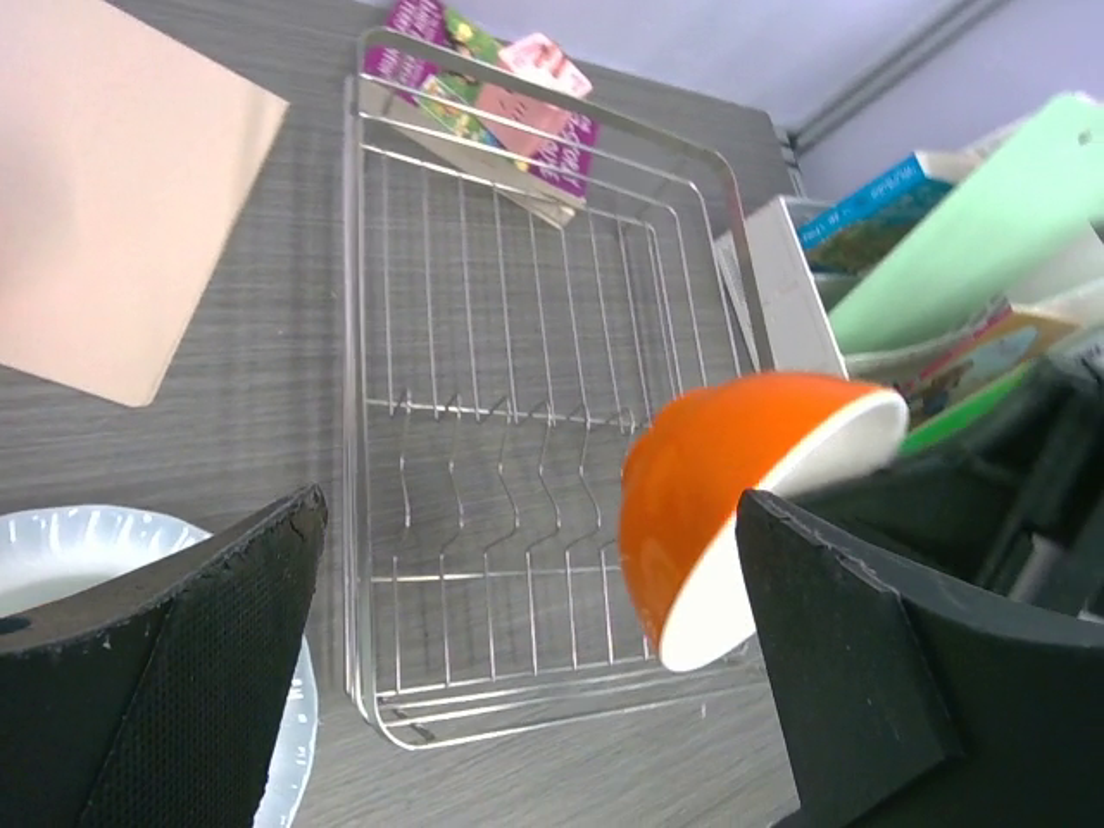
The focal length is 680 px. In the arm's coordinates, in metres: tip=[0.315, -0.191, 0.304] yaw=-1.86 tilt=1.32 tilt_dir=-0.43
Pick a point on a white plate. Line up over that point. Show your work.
White plate: pixel (62, 551)
Going straight down, the gripper lands at: (284, 627)
Offset right in the image ≈ -0.107 m
Offset up in the image ≈ 0.024 m
Image right, in the arm's axes = (cos(yaw), sin(yaw)) = (cos(-1.86), sin(-1.86)) = (-0.285, -0.958)
Image up, in the arm's axes = (-sin(yaw), cos(yaw)) = (0.958, -0.285)
Move = offset right × image right + offset up × image up = -0.107 × (-0.285, -0.958) + 0.024 × (0.958, -0.285) = (0.053, 0.096) m
Goal = tip + move = (0.315, -0.191) + (0.053, 0.096) = (0.368, -0.095) m
Distance to move = √(0.053² + 0.096²) = 0.110 m
Lined up before moving (within 0.02 m)? 0.110 ≥ 0.02, so no
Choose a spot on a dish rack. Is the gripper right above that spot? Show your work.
Dish rack: pixel (514, 344)
Going straight down, the gripper lands at: (284, 627)
Offset right in the image ≈ 0.138 m
Offset up in the image ≈ 0.217 m
Image right, in the arm's axes = (cos(yaw), sin(yaw)) = (cos(-1.86), sin(-1.86)) = (-0.285, -0.958)
Image up, in the arm's axes = (-sin(yaw), cos(yaw)) = (0.958, -0.285)
Move = offset right × image right + offset up × image up = 0.138 × (-0.285, -0.958) + 0.217 × (0.958, -0.285) = (0.169, -0.194) m
Goal = tip + move = (0.315, -0.191) + (0.169, -0.194) = (0.484, -0.385) m
Distance to move = √(0.169² + (-0.194)²) = 0.257 m
Lined up (within 0.02 m)? 0.257 ≥ 0.02, so no
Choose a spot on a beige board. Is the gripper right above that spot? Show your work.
Beige board: pixel (135, 142)
Going straight down, the gripper lands at: (284, 627)
Offset right in the image ≈ -0.132 m
Offset up in the image ≈ 0.276 m
Image right, in the arm's axes = (cos(yaw), sin(yaw)) = (cos(-1.86), sin(-1.86)) = (-0.285, -0.958)
Image up, in the arm's axes = (-sin(yaw), cos(yaw)) = (0.958, -0.285)
Move = offset right × image right + offset up × image up = -0.132 × (-0.285, -0.958) + 0.276 × (0.958, -0.285) = (0.302, 0.048) m
Goal = tip + move = (0.315, -0.191) + (0.302, 0.048) = (0.617, -0.143) m
Distance to move = √(0.302² + 0.048²) = 0.306 m
Lined up (within 0.02 m)? 0.306 ≥ 0.02, so no
